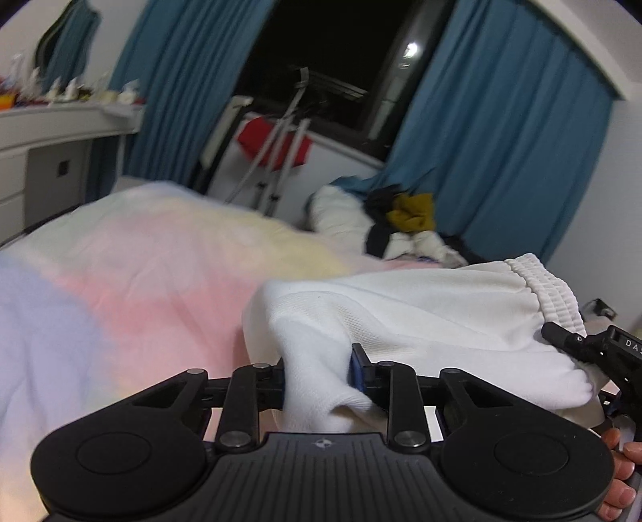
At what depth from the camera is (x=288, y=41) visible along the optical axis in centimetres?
141.7

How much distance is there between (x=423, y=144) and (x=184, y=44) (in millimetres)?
1532

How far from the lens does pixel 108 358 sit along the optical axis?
0.756 ft

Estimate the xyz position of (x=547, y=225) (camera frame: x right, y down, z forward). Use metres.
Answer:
(1.611, -0.377, 1.722)

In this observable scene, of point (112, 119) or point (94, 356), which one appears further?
point (112, 119)

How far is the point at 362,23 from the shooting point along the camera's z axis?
4.449ft

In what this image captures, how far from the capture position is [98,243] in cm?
37.3

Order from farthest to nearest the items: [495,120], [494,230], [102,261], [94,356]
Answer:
[494,230], [495,120], [102,261], [94,356]

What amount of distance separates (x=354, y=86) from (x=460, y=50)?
69.9cm

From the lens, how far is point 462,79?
129.8 cm

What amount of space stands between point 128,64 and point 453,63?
1984 mm

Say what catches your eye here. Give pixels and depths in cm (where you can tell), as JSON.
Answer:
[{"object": "white garment", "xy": [401, 317]}, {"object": "ribbed elastic waistband", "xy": [550, 289]}, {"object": "drying rack", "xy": [277, 141], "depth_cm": 138.1}, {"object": "white dresser", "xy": [48, 137]}]

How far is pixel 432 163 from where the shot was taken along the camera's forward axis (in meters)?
1.517

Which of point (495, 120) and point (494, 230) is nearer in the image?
point (495, 120)

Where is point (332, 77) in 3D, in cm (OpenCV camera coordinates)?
(4.5, -122.0, 154.0)

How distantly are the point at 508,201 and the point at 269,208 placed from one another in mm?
1500

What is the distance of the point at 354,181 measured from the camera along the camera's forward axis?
150.1 cm

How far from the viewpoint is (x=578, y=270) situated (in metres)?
1.519
